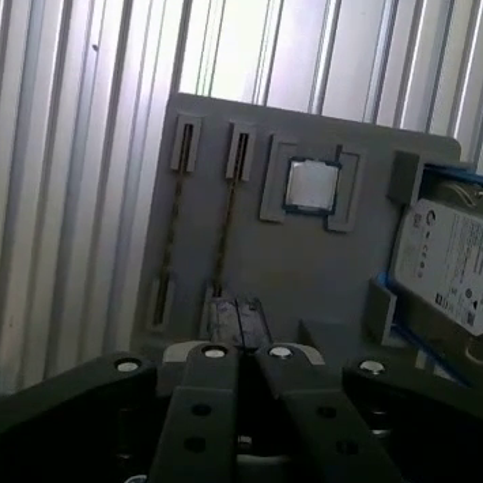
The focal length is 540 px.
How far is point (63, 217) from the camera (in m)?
0.38
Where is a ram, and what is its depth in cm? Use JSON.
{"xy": [225, 229], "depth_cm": 36.6}
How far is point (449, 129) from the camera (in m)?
0.38
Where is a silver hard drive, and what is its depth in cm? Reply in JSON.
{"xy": [467, 275], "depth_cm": 28.6}
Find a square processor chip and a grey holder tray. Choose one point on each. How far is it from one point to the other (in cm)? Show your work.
Square processor chip: pixel (310, 185), depth: about 35.8 cm
Grey holder tray: pixel (331, 140), depth: about 36.4 cm
Difference across the image: about 3.4 cm
Depth difference = 36.4 - 35.8 = 0.6 cm
Distance = sqrt(difference across the image^2 + depth difference^2) = sqrt(3.4^2 + 0.6^2) = 3.5 cm
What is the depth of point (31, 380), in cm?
38.2
